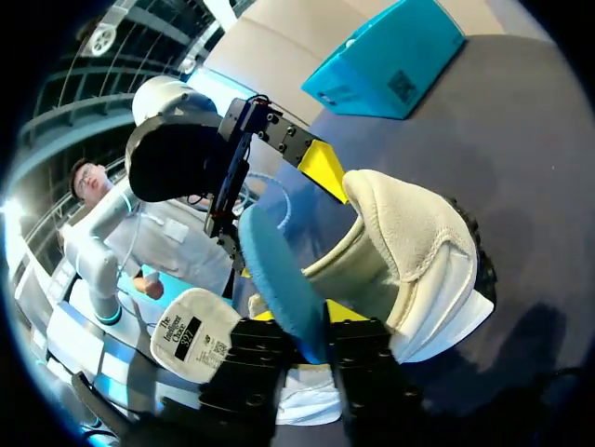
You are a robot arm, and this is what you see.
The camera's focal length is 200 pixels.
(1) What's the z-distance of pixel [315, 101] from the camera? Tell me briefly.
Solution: Close to 1610 mm.
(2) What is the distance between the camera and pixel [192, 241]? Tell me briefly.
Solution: Depth: 759 mm.
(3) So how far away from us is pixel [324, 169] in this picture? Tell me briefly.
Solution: Around 104 mm.
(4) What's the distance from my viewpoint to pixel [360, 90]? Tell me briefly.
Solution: 259 mm from the camera.
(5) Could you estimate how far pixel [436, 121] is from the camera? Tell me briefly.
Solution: Somewhere near 190 mm.
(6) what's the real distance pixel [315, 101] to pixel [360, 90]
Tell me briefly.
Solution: ~1686 mm
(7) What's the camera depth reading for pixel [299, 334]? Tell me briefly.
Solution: Maybe 77 mm.
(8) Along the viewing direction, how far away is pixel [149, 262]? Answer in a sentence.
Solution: Its depth is about 633 mm.
